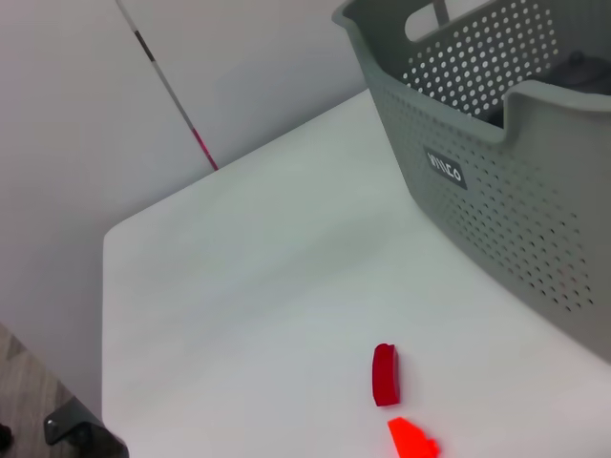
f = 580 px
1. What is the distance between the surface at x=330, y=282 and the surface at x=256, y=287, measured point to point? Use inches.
3.3in
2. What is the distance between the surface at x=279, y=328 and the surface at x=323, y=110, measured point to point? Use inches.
17.9in
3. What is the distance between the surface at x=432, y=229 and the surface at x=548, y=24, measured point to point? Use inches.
9.5in
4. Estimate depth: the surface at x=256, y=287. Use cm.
56.9cm
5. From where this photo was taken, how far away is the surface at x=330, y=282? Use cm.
52.8cm
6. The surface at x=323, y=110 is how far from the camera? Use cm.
87.1cm
